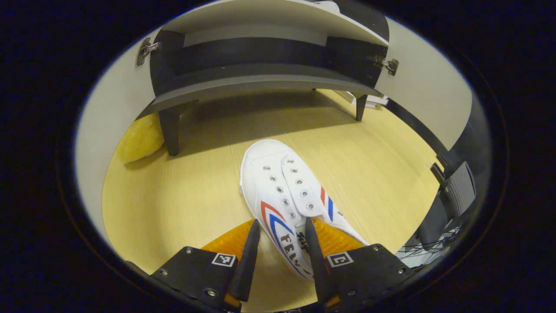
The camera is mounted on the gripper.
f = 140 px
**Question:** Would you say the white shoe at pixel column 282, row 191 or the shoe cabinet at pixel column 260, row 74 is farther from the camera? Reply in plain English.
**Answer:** That would be the shoe cabinet.

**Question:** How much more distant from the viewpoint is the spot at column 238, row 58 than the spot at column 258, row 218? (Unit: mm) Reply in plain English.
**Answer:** Around 140 mm deeper.

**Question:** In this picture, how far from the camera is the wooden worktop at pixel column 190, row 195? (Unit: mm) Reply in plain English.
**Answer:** I'd say 173 mm.

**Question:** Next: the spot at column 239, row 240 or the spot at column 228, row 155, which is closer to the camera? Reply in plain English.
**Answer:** The spot at column 239, row 240 is closer.

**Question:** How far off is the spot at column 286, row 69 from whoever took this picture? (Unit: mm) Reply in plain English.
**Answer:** Estimated at 249 mm.

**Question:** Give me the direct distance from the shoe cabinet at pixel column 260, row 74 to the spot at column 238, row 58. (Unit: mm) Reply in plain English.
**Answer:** Around 189 mm.

